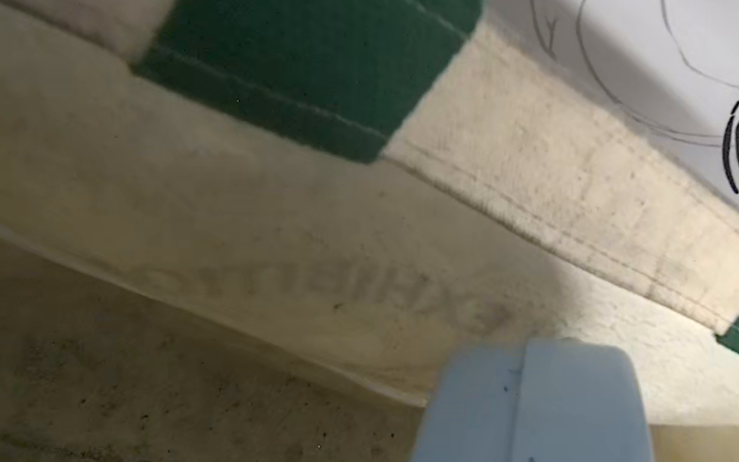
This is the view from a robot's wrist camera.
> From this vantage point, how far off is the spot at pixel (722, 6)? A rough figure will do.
I'd estimate 0.27m.
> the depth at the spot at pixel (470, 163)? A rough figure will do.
It's 0.10m away.
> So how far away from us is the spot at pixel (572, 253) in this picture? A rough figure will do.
Roughly 0.12m from the viewpoint.
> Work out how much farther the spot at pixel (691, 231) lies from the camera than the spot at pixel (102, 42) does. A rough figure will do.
Estimated 0.03m.
